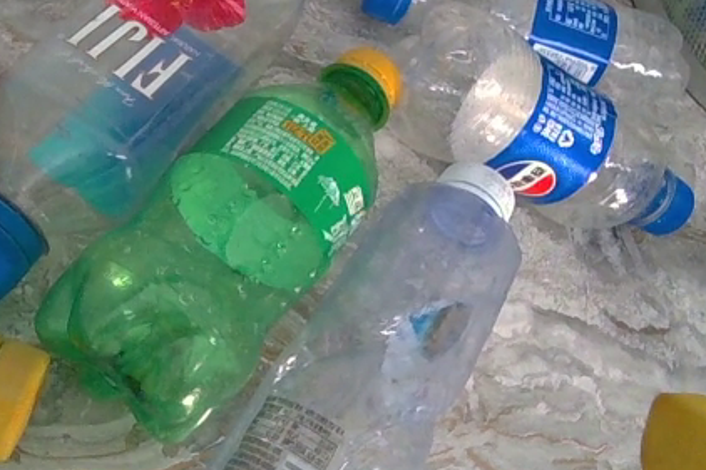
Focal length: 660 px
Q1. Which way should a virtual pan shift the view, right or left, so that the green bottle located at 164,311 drifts toward the edge?
A1. right

Q2. Suppose the lens faces south horizontally: is the green bottle located at 164,311 more to the west or east of the image centre?
A2. east

